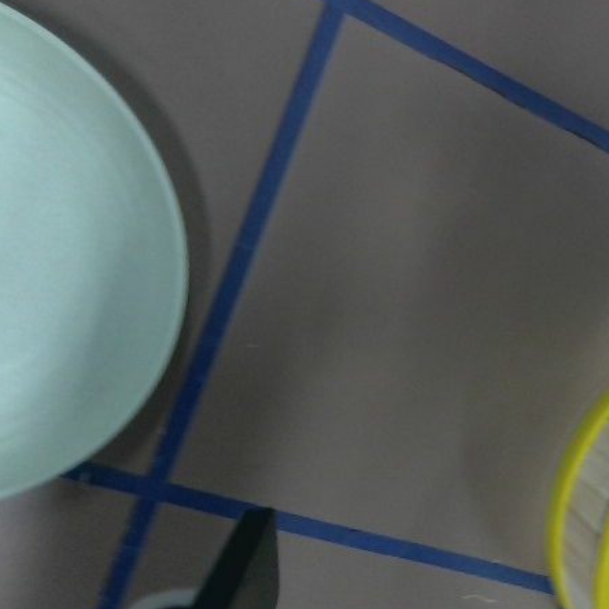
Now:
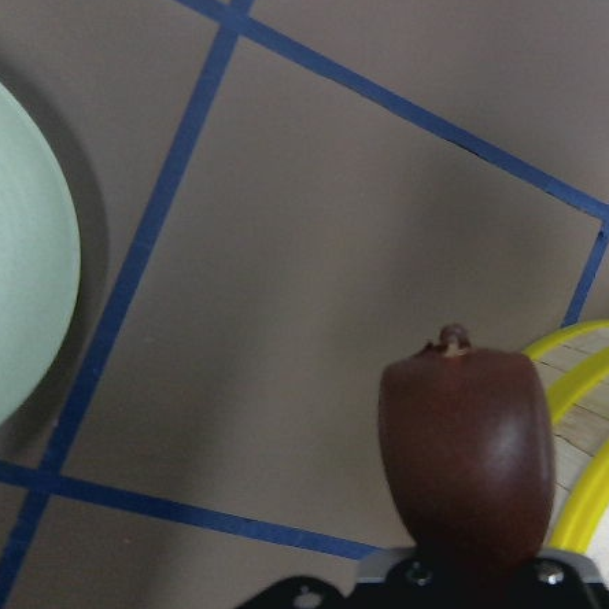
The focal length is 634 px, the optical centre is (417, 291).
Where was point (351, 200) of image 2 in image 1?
[462, 198]
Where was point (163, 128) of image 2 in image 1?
[268, 122]
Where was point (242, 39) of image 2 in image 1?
[347, 17]
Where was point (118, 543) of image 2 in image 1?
[220, 550]
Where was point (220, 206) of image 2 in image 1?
[325, 205]
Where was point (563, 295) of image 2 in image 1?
out of view
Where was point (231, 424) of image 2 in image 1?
[333, 433]
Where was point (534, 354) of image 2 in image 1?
out of view
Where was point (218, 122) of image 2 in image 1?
[325, 115]
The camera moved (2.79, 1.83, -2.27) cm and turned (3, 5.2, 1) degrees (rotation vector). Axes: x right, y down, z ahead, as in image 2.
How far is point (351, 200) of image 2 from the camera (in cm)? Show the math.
In image 1: (462, 198)
Lens distortion: small
Without the rotation = (462, 198) rotated by (-3, -5.2, -1) degrees = (403, 232)
Shift in x = 403 - 351 = 52 px
Pixels from centre = 403 - 417 = -14 px
Depth = (focal length · move right - pixels from centre · move ahead) / shift = (634 · 2.79 - (-14) · (-2.27)) / 52 = (1768.86 - 31.78) / 52 = 1737.08 / 52 = 33.4 cm
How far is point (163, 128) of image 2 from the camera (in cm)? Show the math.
In image 1: (268, 122)
Lens distortion: small
Without the rotation = (268, 122) rotated by (-3, -5.2, -1) degrees = (205, 156)
Shift in x = 205 - 163 = 42 px
Pixels from centre = 205 - 417 = -212 px
Depth = (focal length · move right - pixels from centre · move ahead) / shift = (634 · 2.79 - (-212) · (-2.27)) / 42 = (1768.86 - 481.24) / 42 = 1287.62 / 42 = 30.7 cm
